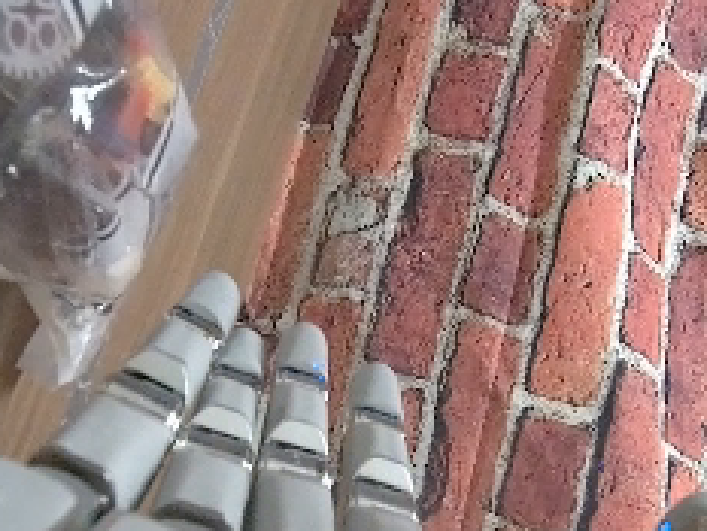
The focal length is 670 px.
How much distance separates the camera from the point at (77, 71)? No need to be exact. 17cm.
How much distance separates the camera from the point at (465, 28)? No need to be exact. 66cm.
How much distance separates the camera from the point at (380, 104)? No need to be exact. 65cm.
